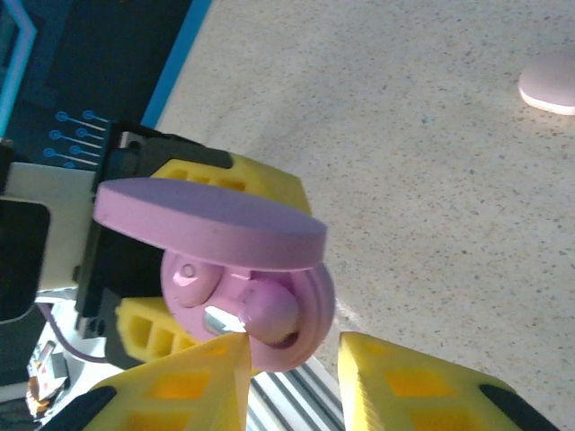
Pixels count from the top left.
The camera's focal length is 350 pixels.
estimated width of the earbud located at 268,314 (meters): 0.016
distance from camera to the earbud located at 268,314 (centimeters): 9.3
